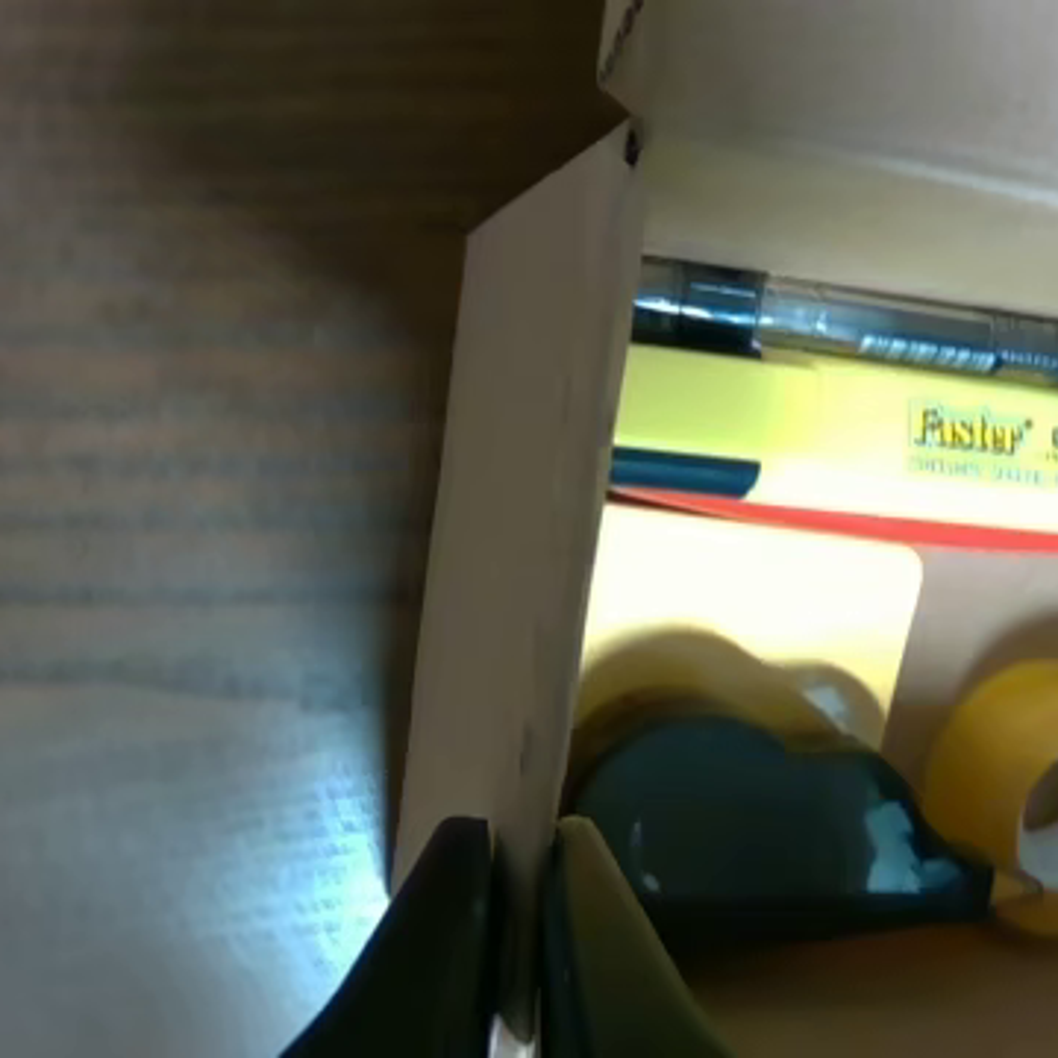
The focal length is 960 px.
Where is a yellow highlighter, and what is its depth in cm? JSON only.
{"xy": [792, 430], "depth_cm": 14.5}
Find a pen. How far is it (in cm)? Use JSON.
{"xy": [721, 310], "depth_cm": 14.0}
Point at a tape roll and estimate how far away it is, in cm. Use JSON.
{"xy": [1047, 715], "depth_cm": 19.1}
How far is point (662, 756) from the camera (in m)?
0.159
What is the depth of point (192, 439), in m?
0.167
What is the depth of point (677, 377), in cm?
13.9
